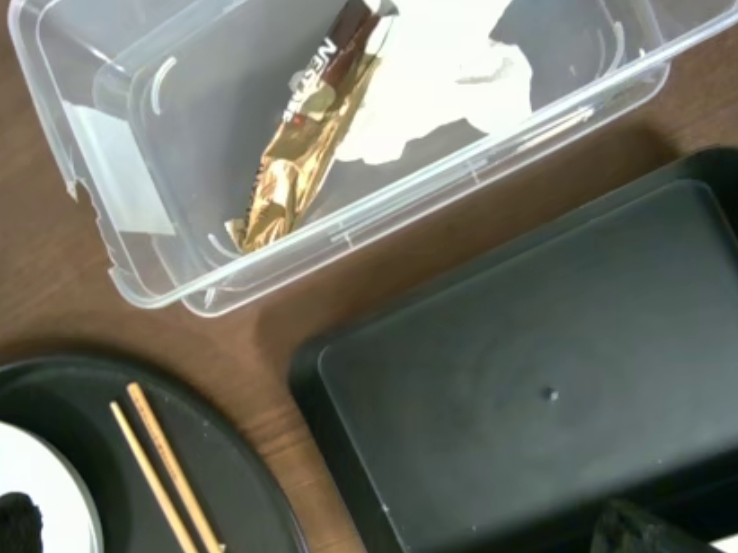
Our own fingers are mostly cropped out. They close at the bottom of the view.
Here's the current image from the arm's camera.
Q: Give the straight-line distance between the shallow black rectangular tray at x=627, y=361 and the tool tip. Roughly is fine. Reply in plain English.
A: Right now, the shallow black rectangular tray at x=627, y=361 is 30 cm from the gripper tips.
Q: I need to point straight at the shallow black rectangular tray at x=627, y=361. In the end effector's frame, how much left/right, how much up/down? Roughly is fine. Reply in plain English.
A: The alignment correction needed for the shallow black rectangular tray at x=627, y=361 in the gripper's frame is 18 cm right and 9 cm down.
